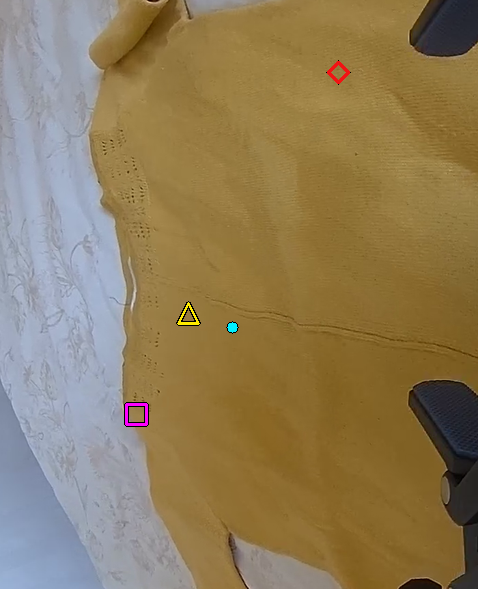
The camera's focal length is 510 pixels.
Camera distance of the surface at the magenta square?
50 cm from the camera.
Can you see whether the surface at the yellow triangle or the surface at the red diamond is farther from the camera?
The surface at the yellow triangle sits farther back.
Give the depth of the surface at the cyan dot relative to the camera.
Somewhere near 33 cm.
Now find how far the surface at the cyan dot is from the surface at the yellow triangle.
About 5 cm, straight-line.
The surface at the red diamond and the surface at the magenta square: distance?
Looks like 39 cm.
